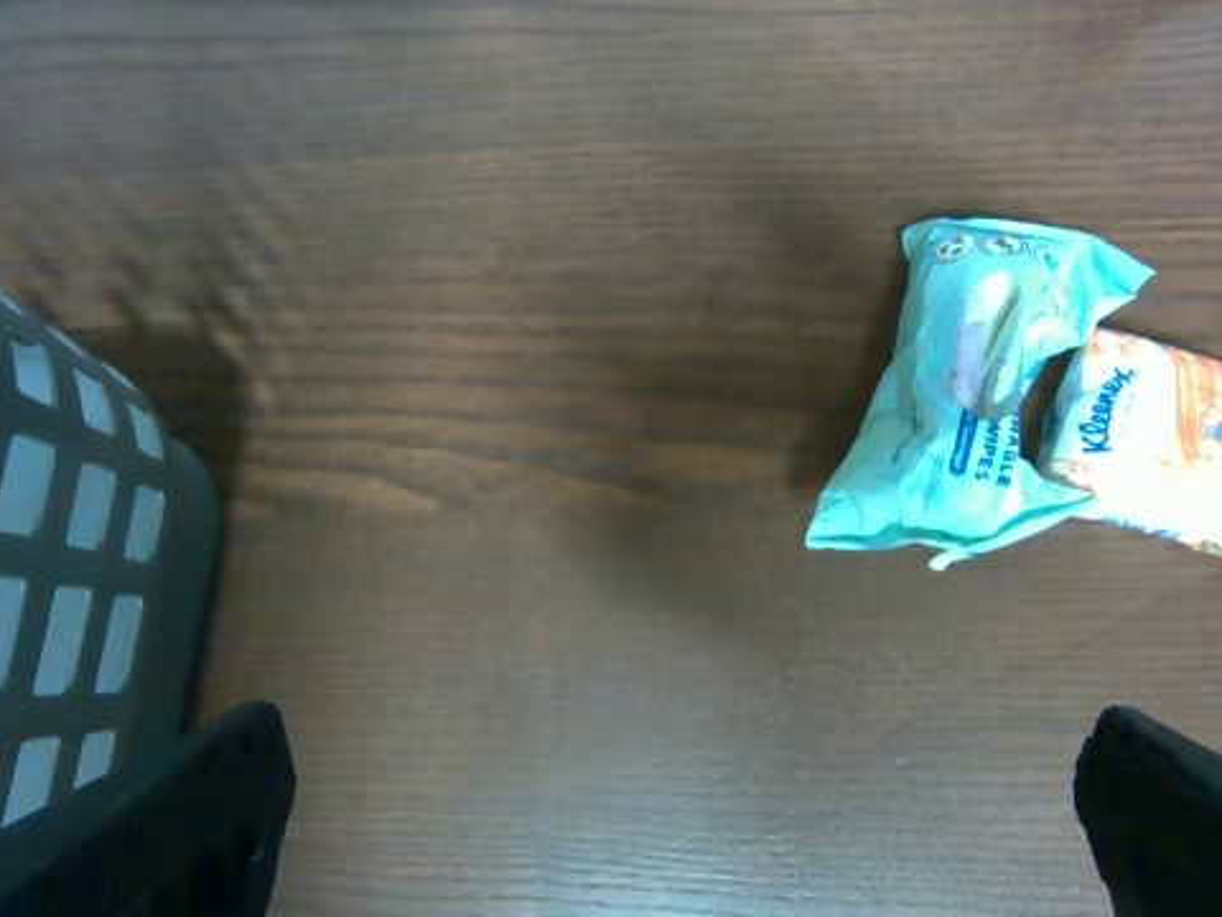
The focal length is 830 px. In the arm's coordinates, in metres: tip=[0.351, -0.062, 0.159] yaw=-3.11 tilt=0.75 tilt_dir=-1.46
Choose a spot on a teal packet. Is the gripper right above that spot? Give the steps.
Teal packet: pixel (935, 485)
Spot straight below the gripper: (711, 726)
Offset right in the picture ≈ 0.063 m
Offset up in the picture ≈ 0.064 m
Picture right, in the arm's axes = (cos(yaw), sin(yaw)) = (cos(-3.11), sin(-3.11)) = (-1.000, -0.032)
Picture up, in the arm's axes = (-sin(yaw), cos(yaw)) = (0.032, -1.000)
Move = offset right * picture right + offset up * picture up = 0.063 * (-1.000, -0.032) + 0.064 * (0.032, -1.000) = (-0.061, -0.066) m
Goal = tip + move = (0.351, -0.062) + (-0.061, -0.066) = (0.290, -0.128) m
Distance to move = sqrt((-0.061)^2 + (-0.066)^2) = 0.090 m
Lined up (within 0.02 m)? 0.090 >= 0.02, so no
